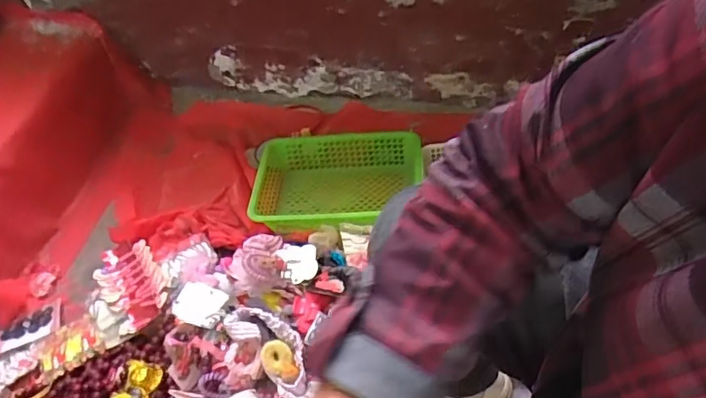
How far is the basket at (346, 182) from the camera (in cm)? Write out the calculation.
Edges: (251, 189), (423, 178)
Real size ≈ 34.9 cm
Apparent size = √((423 − 251)² + (189 − 178)²) = 172 px
Focal length ≈ 530 px
Distance = focal length × real size ÷ apparent size = 530 × 34.9 ÷ 172 = 107.5 cm
